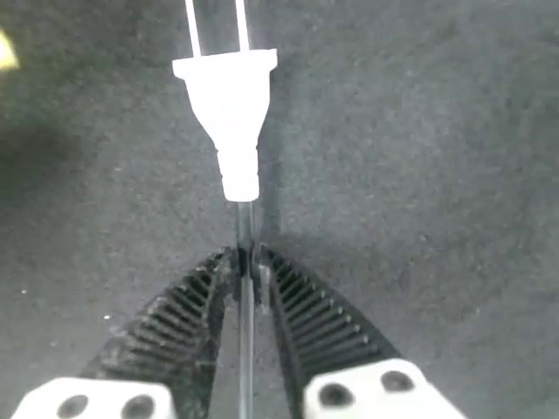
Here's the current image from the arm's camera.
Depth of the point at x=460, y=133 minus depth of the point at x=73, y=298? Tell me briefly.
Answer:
Approximately -0.8 inches.
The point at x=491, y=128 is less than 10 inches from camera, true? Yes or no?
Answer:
yes
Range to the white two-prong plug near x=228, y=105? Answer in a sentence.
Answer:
The camera is 3.8 inches from the white two-prong plug near x=228, y=105.
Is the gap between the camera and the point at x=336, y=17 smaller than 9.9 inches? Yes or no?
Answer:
yes
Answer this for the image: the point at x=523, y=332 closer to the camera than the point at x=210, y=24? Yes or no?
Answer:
no
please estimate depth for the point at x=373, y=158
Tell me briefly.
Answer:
4.7 inches or so.
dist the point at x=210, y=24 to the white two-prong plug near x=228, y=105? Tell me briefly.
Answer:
Looks like 0.9 inches.
